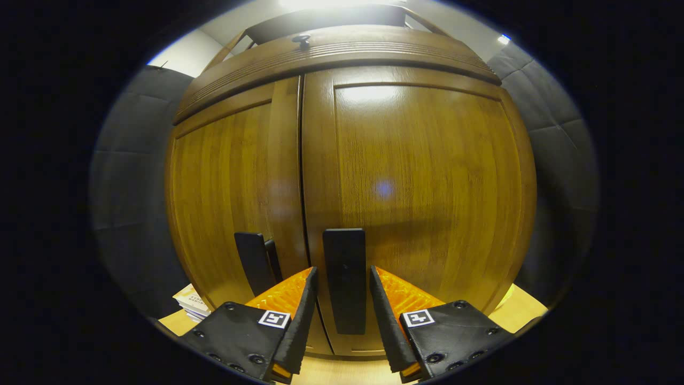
<question>The spot at pixel (274, 307) or the spot at pixel (261, 136), farther from camera?</question>
<answer>That's the spot at pixel (261, 136).</answer>
<question>In this picture, how far from the camera is the spot at pixel (367, 140)?</question>
<answer>5.7 in, roughly.</answer>
<question>What's the distance between the spot at pixel (375, 230) and the spot at pixel (463, 94)?</question>
<answer>approx 7.8 in</answer>
